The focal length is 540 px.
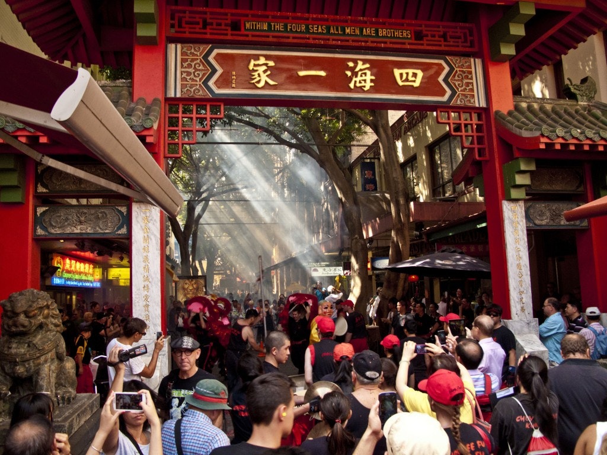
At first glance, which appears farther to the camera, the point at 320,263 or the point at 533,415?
the point at 320,263

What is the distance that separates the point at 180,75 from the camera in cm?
866

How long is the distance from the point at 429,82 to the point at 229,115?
9.82m

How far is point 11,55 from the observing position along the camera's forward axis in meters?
3.24

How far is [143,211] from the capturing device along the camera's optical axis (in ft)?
25.9

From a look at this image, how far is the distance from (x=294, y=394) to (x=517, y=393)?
1845 millimetres

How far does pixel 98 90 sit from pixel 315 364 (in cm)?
375

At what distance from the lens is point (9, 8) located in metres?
12.0

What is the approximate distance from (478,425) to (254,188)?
39.4 m

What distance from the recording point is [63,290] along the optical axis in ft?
58.6

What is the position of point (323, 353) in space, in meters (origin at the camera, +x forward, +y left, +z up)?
(5.79, -0.22, -1.36)

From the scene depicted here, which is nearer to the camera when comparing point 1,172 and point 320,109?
point 1,172

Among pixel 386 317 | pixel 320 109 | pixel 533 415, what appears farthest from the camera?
pixel 320 109

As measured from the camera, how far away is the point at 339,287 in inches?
1014

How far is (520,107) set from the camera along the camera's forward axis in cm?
955

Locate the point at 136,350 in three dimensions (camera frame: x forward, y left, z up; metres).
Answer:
(3.70, 1.15, -0.85)

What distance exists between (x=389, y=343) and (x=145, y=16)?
5932 mm

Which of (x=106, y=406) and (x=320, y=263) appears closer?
(x=106, y=406)

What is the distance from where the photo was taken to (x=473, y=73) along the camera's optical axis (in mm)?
9594

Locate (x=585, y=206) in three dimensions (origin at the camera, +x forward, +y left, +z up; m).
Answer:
(6.23, -3.27, 0.24)

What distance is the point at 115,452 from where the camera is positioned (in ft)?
9.81

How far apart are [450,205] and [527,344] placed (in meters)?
6.86

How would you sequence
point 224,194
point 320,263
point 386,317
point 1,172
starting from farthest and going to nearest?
1. point 224,194
2. point 320,263
3. point 386,317
4. point 1,172
